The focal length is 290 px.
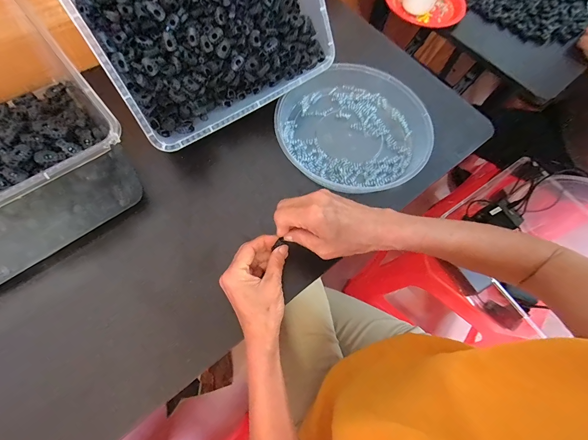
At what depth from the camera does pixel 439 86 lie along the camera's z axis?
0.551m

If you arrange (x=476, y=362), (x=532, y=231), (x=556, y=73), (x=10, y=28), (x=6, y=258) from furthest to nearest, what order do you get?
(x=532, y=231) > (x=556, y=73) > (x=10, y=28) > (x=6, y=258) > (x=476, y=362)

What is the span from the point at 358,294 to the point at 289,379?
0.588 meters

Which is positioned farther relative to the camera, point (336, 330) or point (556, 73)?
point (556, 73)

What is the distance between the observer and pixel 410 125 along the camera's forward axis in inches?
18.83

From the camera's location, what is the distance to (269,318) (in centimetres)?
30.4

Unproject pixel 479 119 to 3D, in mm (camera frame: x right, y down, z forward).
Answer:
(328, -179, 517)

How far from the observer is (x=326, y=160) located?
0.444 metres

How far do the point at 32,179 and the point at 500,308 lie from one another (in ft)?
2.642

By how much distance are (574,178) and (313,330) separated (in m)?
0.611

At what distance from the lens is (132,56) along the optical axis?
1.170ft

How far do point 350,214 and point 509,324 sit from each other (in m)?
0.562

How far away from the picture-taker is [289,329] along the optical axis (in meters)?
0.480

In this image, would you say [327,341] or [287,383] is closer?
[287,383]

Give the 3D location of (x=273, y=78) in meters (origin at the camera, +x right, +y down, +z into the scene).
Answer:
(-0.029, -0.202, 0.417)

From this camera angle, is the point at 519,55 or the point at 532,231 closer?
the point at 519,55

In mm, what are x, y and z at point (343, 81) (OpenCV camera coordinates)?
(85, -237, 501)

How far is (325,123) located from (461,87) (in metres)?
0.498

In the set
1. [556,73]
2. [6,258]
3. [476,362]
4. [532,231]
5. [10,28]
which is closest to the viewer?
[476,362]

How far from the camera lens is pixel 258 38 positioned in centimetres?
40.7

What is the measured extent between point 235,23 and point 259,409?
48.1cm

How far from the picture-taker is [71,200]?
343mm

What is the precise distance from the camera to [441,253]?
12.69 inches
